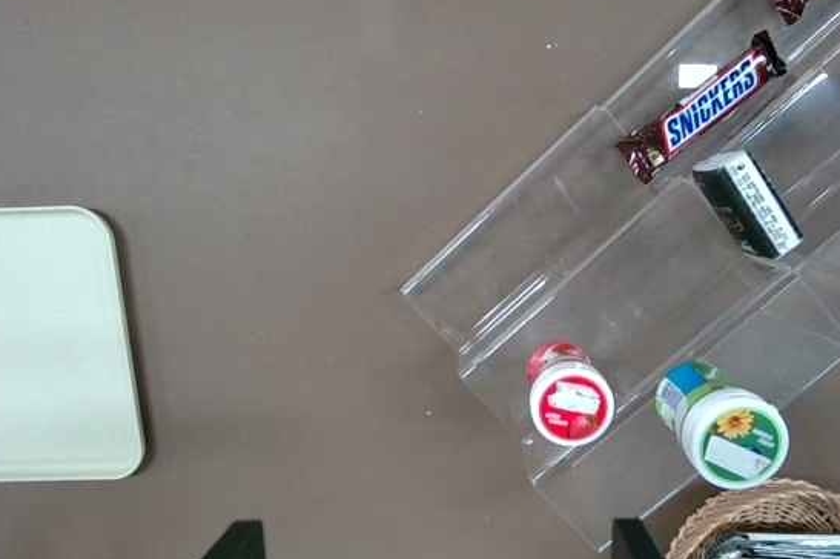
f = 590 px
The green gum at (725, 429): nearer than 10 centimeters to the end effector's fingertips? No
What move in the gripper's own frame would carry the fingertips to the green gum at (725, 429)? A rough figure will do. 14 centimeters to the right / 3 centimeters down / 16 centimeters forward
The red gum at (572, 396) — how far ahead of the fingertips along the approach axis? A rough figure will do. 23 centimeters
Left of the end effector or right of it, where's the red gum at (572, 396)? Right
